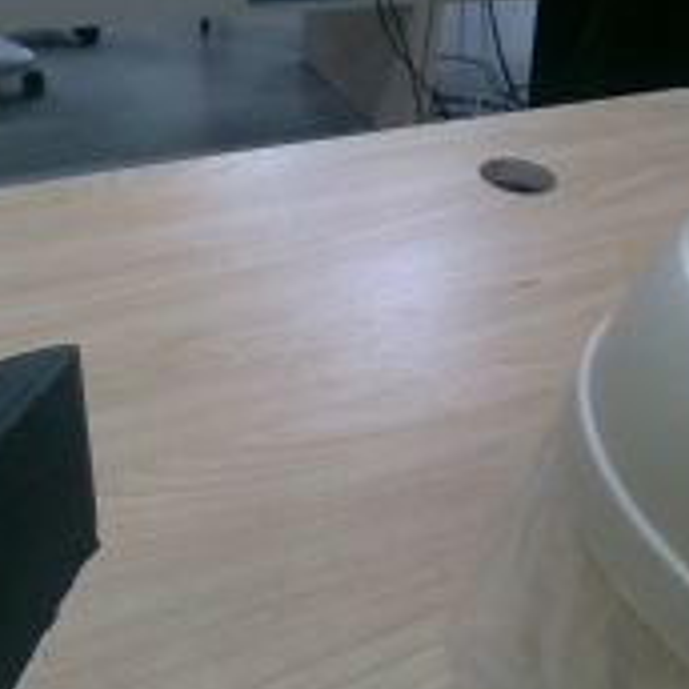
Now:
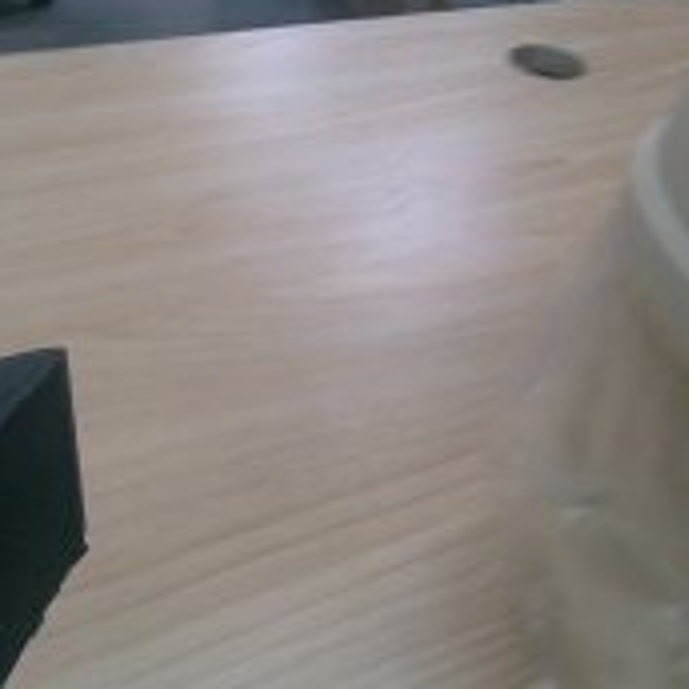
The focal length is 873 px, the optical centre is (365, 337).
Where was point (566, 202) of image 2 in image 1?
[537, 327]
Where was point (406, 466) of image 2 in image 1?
[377, 626]
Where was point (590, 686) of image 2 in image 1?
out of view
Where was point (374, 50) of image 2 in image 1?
[348, 170]
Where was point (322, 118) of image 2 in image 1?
[296, 246]
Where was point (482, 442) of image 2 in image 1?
[454, 596]
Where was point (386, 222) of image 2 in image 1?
[358, 357]
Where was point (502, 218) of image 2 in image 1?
[474, 347]
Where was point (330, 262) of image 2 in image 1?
[302, 403]
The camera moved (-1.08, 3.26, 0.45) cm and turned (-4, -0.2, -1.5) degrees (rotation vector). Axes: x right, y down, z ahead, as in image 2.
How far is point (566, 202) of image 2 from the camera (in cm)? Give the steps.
In image 1: (537, 327)
Lens distortion: small
Corrected for the turn = (537, 327) rotated by (4, 0.2, 1.5) degrees = (542, 270)
Shift in y = 270 - 202 = 68 px
Pixels from centre = 270 - 337 = -67 px
Depth = (focal length · move down - pixels from centre · move ahead) / shift = (873 · 3.26 - (-67) · 0.45) / 68 = (2845.98 - (-30.15)) / 68 = 2876.13 / 68 = 42.3 cm
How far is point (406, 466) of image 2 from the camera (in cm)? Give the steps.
In image 1: (377, 626)
Lens distortion: small
Corrected for the turn = (377, 626) rotated by (4, 0.2, 1.5) degrees = (373, 560)
Shift in y = 560 - 466 = 94 px
Pixels from centre = 560 - 337 = 223 px
Depth = (focal length · move down - pixels from centre · move ahead) / shift = (873 · 3.26 - 223 · 0.45) / 94 = (2845.98 - 100.35) / 94 = 2745.63 / 94 = 29.2 cm
